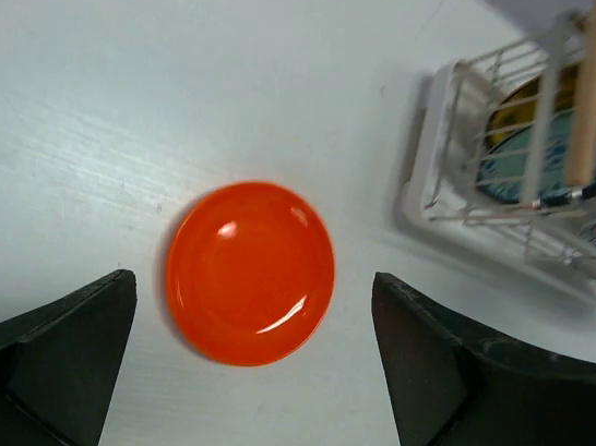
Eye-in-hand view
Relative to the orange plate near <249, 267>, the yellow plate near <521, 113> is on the right in the image.
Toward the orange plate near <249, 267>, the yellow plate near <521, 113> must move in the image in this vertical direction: down.
